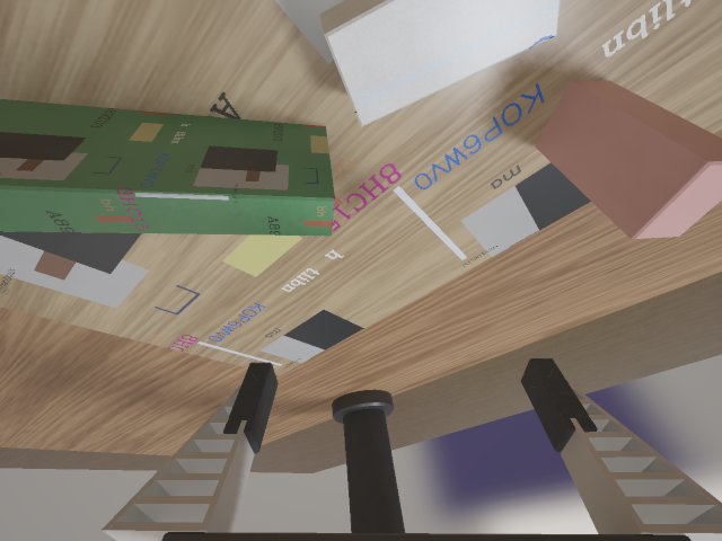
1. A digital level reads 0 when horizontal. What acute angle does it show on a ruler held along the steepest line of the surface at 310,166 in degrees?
Roughly 90°
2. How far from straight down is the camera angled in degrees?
Roughly 50°
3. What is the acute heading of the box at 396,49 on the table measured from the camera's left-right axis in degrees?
Roughly 22°
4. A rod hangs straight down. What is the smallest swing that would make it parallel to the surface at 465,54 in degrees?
Roughly 90°
